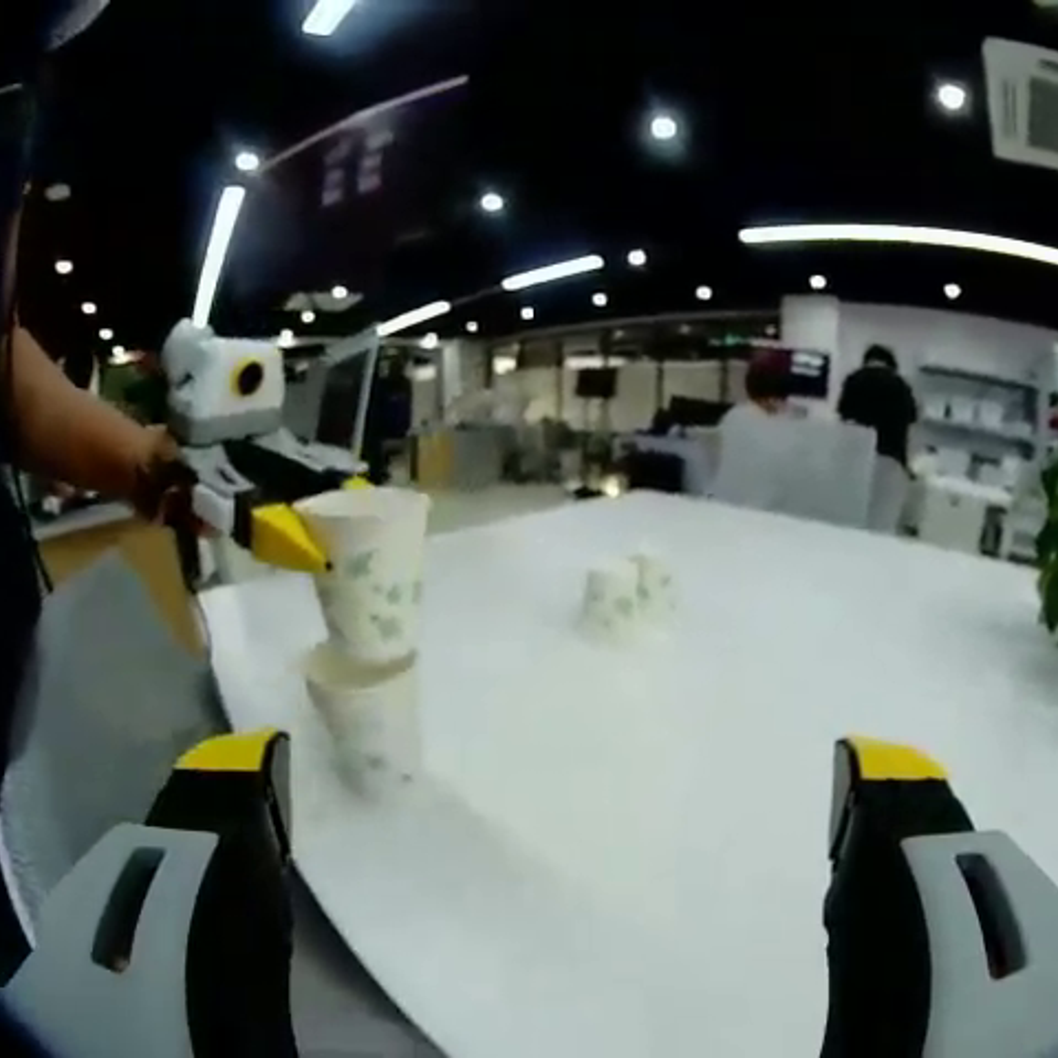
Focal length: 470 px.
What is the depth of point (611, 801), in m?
0.27
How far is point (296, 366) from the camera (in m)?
5.37
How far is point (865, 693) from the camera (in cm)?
35.9
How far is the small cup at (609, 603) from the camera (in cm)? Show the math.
Physical size ≈ 8.1 cm
Edges: (609, 563), (609, 640)
Size in the image = 640 - 563 = 77 px
Distance = focal length * physical size / size in the image = 470 * 8.1 / 77 = 49.4 cm
